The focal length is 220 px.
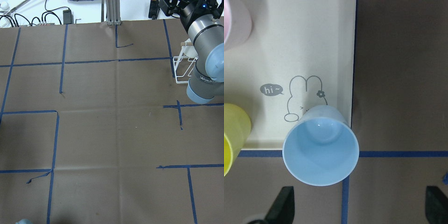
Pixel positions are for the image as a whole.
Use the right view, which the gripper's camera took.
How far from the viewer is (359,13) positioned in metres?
0.259

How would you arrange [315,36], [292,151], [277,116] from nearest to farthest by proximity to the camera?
1. [292,151]
2. [315,36]
3. [277,116]

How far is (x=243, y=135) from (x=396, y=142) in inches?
7.96

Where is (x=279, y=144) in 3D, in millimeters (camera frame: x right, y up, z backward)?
(-78, -46, -305)

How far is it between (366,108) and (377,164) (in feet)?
0.297

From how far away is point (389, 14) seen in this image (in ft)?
0.855

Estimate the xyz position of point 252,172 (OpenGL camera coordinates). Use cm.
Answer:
(-12.0, -8.7, -31.8)

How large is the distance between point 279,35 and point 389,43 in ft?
0.444

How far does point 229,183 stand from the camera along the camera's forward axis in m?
0.322

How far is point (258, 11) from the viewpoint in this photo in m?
0.254

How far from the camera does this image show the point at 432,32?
26.8 cm

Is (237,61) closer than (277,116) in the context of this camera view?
Yes

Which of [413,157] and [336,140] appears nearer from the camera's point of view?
[336,140]

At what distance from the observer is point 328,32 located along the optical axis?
262 millimetres

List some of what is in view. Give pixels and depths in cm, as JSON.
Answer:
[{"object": "tray", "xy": [312, 55], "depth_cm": 27.0}, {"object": "blue cup", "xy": [321, 147], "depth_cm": 28.9}]

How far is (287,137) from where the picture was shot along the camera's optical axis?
0.695ft

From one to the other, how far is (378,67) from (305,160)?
14.8 centimetres

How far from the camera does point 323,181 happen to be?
23.2 centimetres
